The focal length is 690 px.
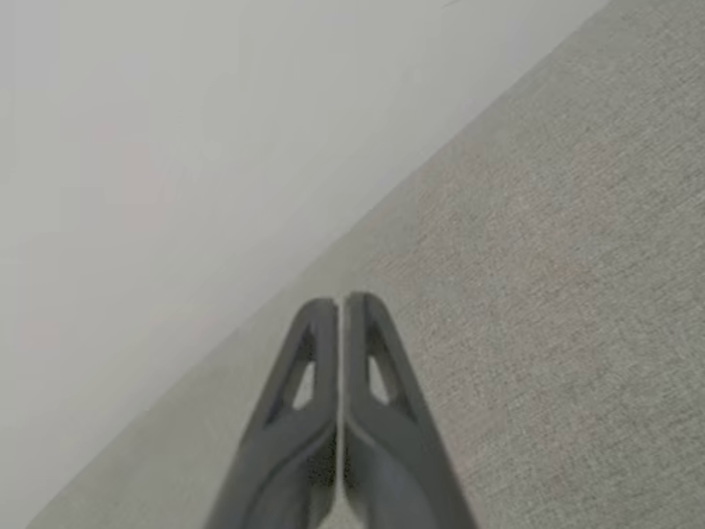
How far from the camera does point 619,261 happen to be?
25.7 cm

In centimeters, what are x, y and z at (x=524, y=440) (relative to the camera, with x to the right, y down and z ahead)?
(5.9, 6.0, 24.6)

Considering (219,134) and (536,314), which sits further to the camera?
(219,134)

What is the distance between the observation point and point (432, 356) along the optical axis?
0.998 feet

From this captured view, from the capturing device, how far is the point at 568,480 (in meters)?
0.23

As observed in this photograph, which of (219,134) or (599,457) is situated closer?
(599,457)

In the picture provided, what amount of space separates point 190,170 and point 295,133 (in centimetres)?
9.0

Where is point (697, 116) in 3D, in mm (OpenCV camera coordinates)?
(134, -58, 268)

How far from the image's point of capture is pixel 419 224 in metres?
0.39

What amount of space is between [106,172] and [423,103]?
10.19 inches

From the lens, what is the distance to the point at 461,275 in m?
0.32

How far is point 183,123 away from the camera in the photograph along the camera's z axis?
52.6 cm

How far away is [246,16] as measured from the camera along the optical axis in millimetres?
487

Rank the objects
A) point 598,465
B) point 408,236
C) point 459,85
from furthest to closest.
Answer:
point 459,85 → point 408,236 → point 598,465

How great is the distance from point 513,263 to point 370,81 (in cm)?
26.9

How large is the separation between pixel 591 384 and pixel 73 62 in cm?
42.6

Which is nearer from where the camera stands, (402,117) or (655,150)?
(655,150)

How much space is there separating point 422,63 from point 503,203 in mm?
225

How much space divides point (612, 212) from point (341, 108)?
0.979ft

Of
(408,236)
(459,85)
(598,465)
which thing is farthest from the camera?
(459,85)

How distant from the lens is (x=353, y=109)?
534 millimetres

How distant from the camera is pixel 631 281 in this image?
0.25m

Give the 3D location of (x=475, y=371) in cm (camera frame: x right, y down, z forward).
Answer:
(4.8, 4.2, 27.9)
